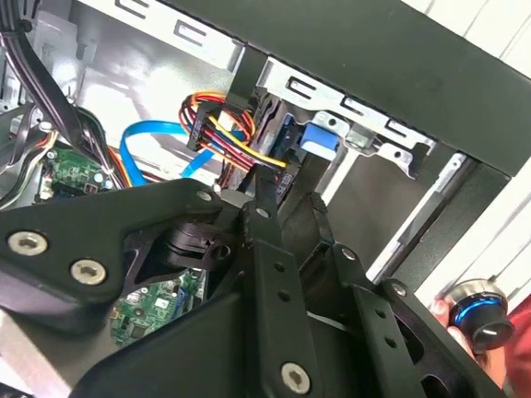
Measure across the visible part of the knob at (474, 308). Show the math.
Real size ≈ 7.7 cm
Endpoints: (462, 282), (493, 349)
Apparent size = √((493 - 462)² + (349 - 282)²) = 74 px
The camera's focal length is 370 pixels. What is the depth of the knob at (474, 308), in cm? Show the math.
Distance from the camera = focal length · real size / apparent size = 370 · 7.7 / 74 = 38.5 cm
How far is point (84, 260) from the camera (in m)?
0.069
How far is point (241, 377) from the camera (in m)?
0.066
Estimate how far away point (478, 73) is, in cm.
14.1
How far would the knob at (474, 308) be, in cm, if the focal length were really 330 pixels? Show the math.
Distance from the camera = focal length · real size / apparent size = 330 · 7.7 / 74 = 34.3 cm
